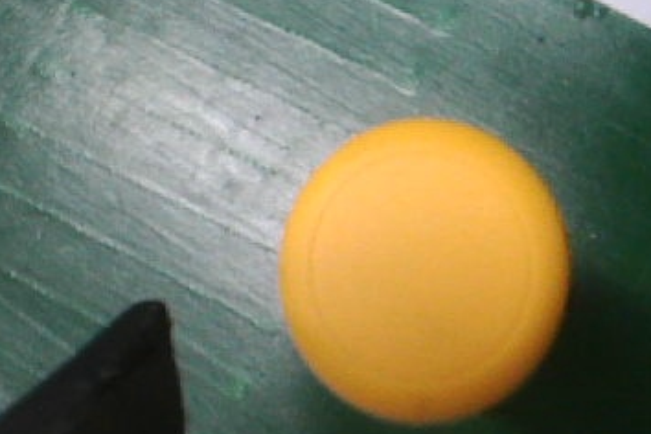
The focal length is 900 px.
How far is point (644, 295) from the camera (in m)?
0.186
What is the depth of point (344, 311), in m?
0.116
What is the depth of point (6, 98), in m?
0.202
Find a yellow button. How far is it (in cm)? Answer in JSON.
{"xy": [427, 245], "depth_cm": 11.7}
